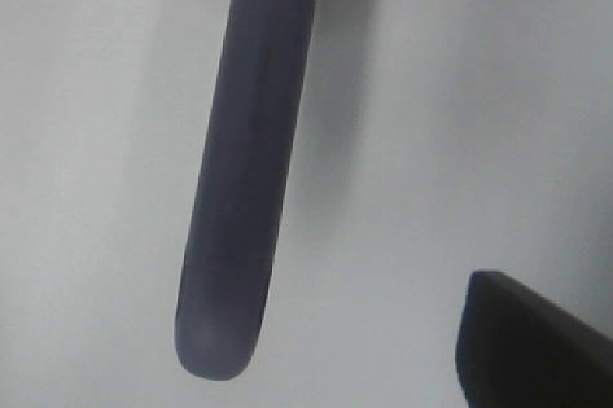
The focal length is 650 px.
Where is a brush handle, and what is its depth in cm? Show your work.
Location: (236, 214)
Edge pixels: (211, 110), (294, 123)
Apparent size = sqrt((294 - 211)^2 + (123 - 110)^2) = 84 px
Real size: about 2.7 cm
Distance from the camera = focal length * real size / apparent size = 650 * 2.7 / 84 = 20.9 cm
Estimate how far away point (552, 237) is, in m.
0.325
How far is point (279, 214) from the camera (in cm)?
20.5
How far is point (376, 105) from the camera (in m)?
0.326
